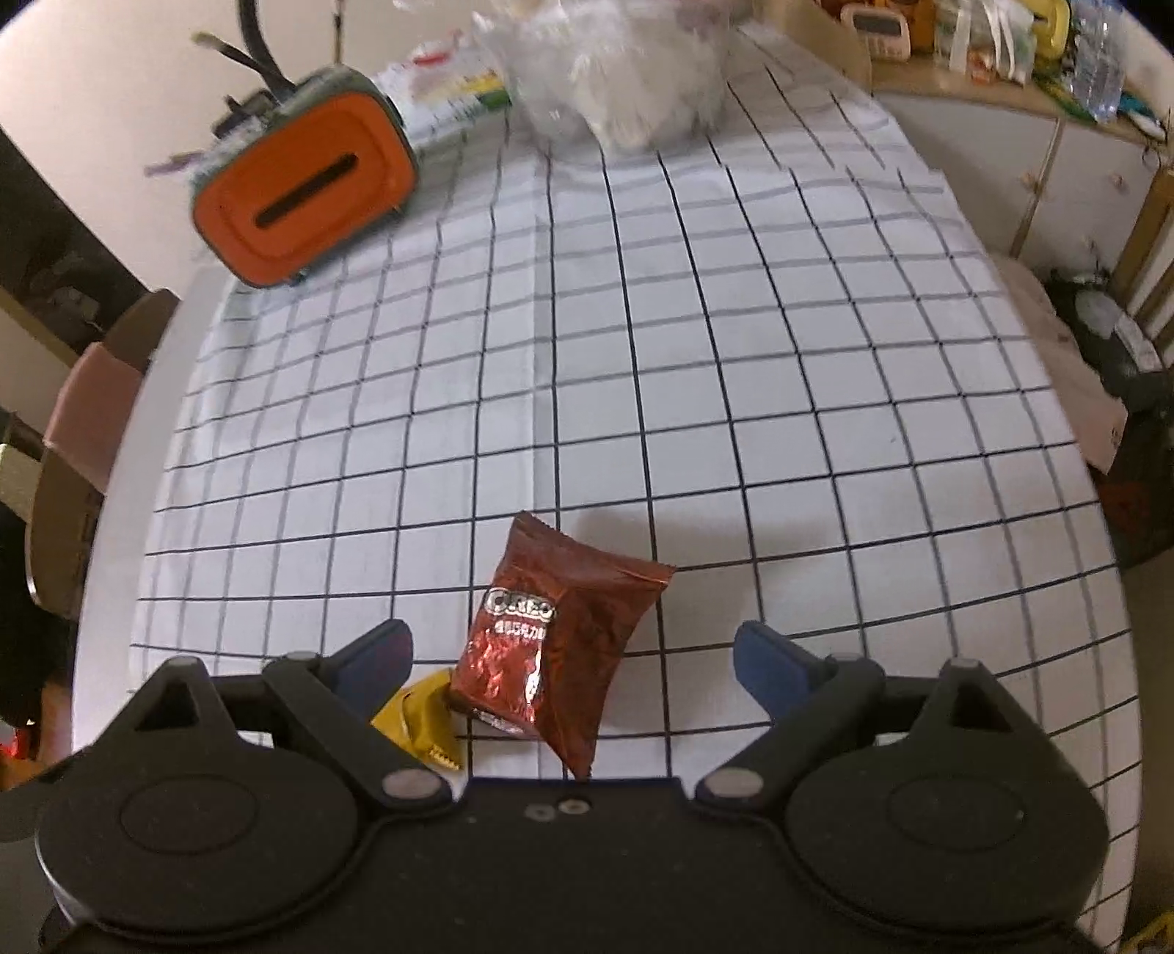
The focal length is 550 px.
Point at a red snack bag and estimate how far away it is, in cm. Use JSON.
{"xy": [564, 604], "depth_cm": 20.7}
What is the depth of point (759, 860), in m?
0.044
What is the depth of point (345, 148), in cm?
34.5
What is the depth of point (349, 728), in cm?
6.7
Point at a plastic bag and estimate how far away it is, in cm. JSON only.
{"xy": [629, 71], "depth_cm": 31.3}
